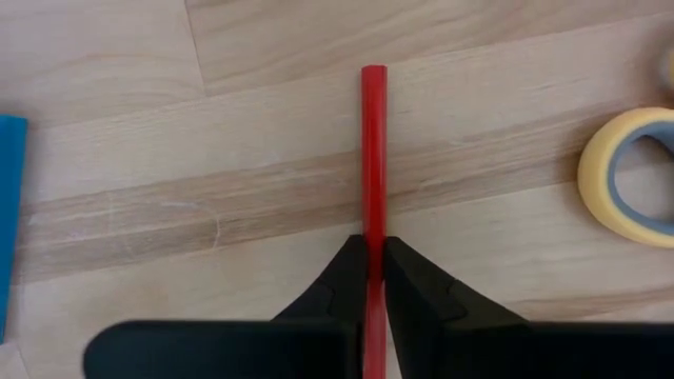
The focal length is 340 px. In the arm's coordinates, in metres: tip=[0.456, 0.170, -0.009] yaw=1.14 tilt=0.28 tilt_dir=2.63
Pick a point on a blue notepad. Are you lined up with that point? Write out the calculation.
Blue notepad: at (13, 124)
Where the gripper would land: (372, 249)
Gap right in the image: about -0.104 m
Gap up in the image: about 0.038 m
Image right, in the arm's axes = (cos(yaw), sin(yaw)) = (cos(1.14), sin(1.14)) = (0.418, 0.909)
Image up, in the arm's axes = (-sin(yaw), cos(yaw)) = (-0.909, 0.418)
Move = gap right * image right + gap up * image up = -0.104 * (0.418, 0.909) + 0.038 * (-0.909, 0.418) = (-0.078, -0.079) m
Target = tip + move = (0.456, 0.170) + (-0.078, -0.079) = (0.378, 0.091) m
Distance to move = sqrt((-0.078)^2 + (-0.079)^2) = 0.111 m
Lined up (within 0.02 m)? 0.111 >= 0.02, so no
